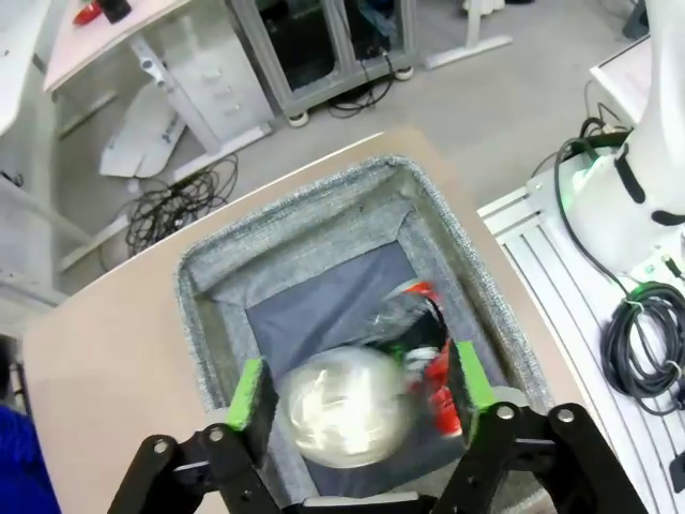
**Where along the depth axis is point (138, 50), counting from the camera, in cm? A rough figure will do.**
~95 centimeters.

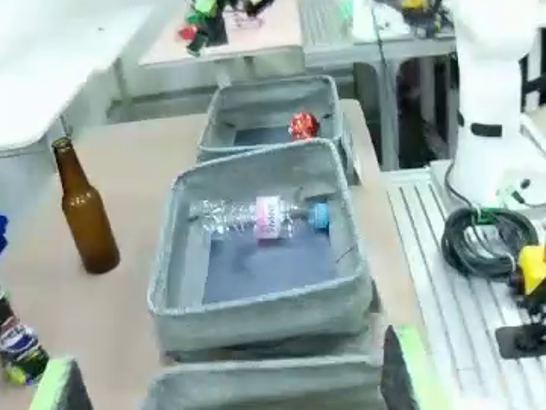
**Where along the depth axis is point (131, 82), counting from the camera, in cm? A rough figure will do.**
~338 centimeters.

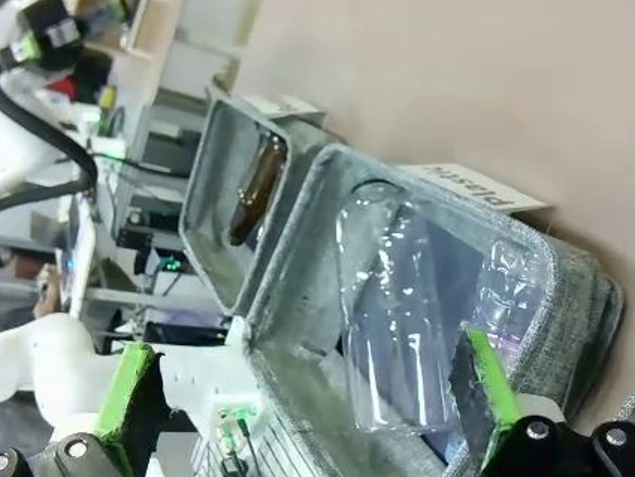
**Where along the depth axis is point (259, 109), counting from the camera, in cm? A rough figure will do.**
~66 centimeters.

